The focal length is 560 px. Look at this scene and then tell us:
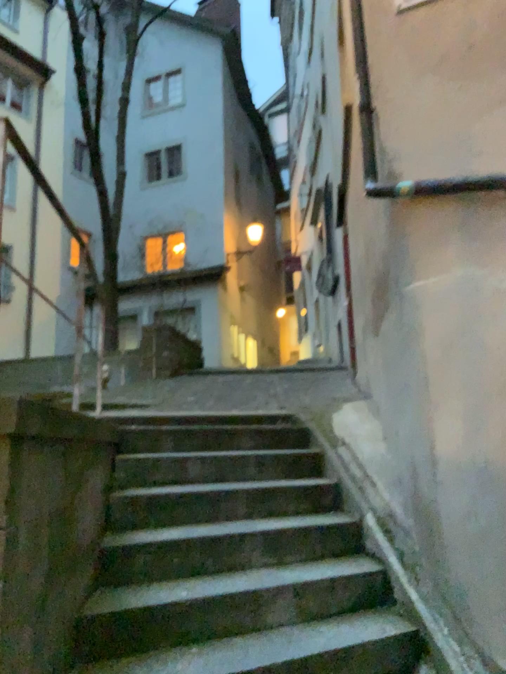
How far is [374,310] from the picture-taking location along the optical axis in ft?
13.1

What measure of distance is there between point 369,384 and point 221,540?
2.03 metres

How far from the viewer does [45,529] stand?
1.69 m

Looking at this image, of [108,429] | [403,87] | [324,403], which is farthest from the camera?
[324,403]

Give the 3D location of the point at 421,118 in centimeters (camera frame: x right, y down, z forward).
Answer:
(86, -107, 284)

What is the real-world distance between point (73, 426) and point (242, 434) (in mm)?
2173

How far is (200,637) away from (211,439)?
67.0 inches

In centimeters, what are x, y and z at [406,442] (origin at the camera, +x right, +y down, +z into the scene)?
(78, 57, 285)

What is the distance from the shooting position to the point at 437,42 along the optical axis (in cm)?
285

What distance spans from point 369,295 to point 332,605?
2139 mm

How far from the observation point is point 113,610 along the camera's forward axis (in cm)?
216

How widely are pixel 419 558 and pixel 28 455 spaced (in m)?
1.99

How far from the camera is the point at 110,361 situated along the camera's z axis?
3.95 meters

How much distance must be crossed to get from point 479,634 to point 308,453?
1684 millimetres

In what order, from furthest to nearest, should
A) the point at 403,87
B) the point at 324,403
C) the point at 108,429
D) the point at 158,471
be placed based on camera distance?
the point at 324,403 > the point at 158,471 > the point at 403,87 > the point at 108,429

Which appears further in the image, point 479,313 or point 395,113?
point 395,113

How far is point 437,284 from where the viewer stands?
2684 mm

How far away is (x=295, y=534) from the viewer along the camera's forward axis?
116 inches

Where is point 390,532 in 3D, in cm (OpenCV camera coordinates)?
(74, 108, 300)

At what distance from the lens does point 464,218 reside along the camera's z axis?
2650 mm

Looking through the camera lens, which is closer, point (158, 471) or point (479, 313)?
point (479, 313)

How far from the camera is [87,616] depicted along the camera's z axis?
7.02ft
